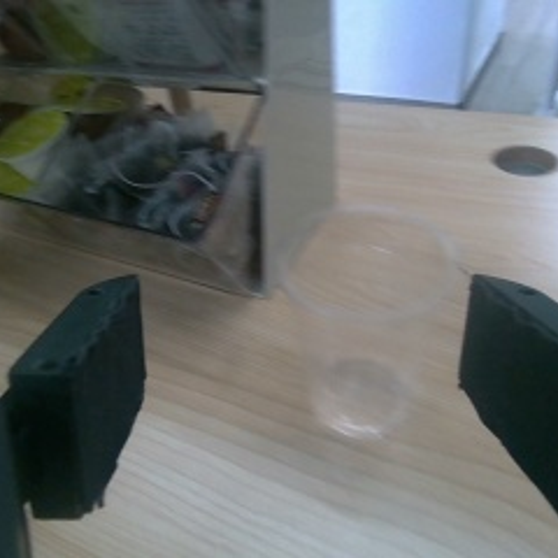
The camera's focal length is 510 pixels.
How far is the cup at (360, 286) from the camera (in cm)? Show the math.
Real span ≈ 10.9 cm
Edge pixels: (319, 419), (386, 206)
Apparent span = √((386 − 319)² + (419 − 206)²) = 223 px
Depth = focal length × real span / apparent span = 510 × 10.9 / 223 = 24.9 cm
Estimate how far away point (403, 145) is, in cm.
45.2
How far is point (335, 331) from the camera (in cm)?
18.6
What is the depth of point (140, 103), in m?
0.355
